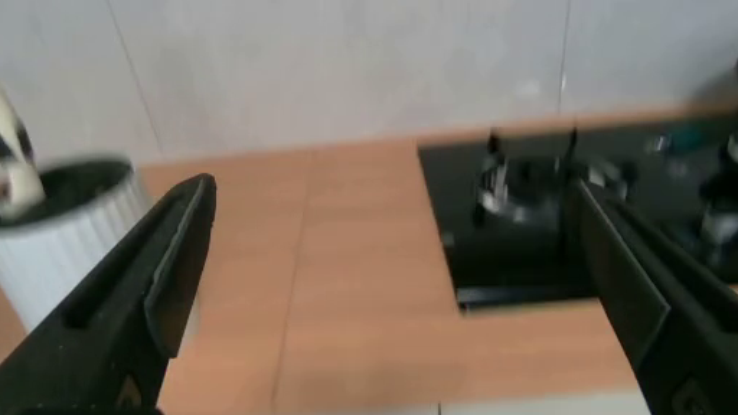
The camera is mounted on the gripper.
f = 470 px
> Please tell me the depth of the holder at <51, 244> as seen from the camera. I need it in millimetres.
393 mm
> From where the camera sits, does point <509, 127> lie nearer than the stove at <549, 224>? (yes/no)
No
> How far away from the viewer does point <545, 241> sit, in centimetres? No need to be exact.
59 cm
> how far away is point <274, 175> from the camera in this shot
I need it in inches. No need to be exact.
31 in
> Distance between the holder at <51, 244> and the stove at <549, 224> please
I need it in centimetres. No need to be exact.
55 cm
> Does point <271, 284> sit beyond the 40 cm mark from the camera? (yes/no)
Yes
